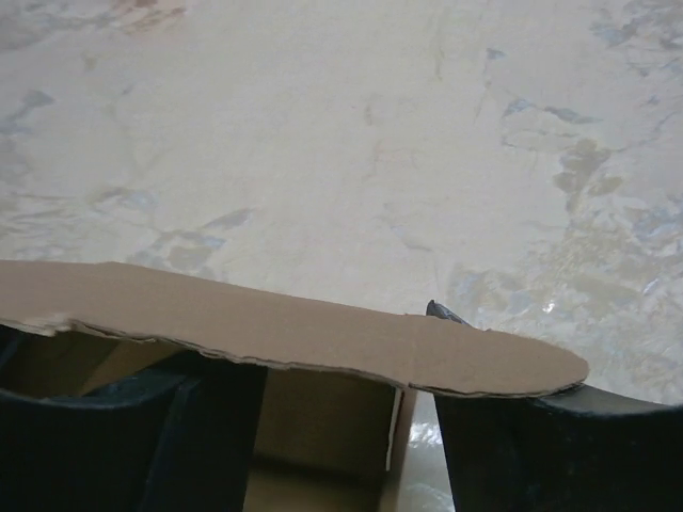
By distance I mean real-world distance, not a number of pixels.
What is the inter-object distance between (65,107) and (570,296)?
1.424 feet

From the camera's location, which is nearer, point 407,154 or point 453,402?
point 453,402

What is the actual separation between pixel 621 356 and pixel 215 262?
25.3 cm

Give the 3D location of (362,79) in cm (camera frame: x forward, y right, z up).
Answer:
(36.6, 1.1, 16.0)

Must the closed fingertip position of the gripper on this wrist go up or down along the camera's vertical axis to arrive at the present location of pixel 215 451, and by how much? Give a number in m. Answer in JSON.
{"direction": "down", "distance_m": 0.021}

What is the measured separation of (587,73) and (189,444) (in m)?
0.415

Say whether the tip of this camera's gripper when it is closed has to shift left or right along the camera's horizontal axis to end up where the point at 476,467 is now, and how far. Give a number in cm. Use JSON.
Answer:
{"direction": "right", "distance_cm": 2.8}

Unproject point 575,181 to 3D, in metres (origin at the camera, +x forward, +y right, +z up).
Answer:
(0.298, 0.162, 0.058)

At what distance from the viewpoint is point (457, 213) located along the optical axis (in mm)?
289

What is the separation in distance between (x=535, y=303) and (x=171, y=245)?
0.790ft

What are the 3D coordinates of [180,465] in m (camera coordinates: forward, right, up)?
(0.069, -0.028, -0.034)

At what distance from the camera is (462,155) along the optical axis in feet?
1.038

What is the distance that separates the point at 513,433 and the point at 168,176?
31.7cm

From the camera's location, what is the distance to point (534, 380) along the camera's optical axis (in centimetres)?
8.0

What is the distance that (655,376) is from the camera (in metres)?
0.229

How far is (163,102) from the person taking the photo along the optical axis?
0.365 m

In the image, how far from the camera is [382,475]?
0.211m

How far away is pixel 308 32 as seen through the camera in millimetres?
406

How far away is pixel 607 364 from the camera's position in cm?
23.3

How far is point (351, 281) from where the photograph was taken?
0.268 meters

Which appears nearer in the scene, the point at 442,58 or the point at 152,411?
the point at 152,411

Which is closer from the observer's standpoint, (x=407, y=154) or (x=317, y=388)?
(x=317, y=388)

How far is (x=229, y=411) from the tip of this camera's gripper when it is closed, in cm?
6.2

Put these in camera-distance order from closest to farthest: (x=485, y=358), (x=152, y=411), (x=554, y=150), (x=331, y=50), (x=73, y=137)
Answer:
1. (x=152, y=411)
2. (x=485, y=358)
3. (x=554, y=150)
4. (x=73, y=137)
5. (x=331, y=50)

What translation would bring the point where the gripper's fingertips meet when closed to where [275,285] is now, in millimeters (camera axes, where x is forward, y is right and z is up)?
(120, -46, 3)

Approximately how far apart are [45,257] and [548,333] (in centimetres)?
33.3

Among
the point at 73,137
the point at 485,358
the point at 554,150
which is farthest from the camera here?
the point at 73,137
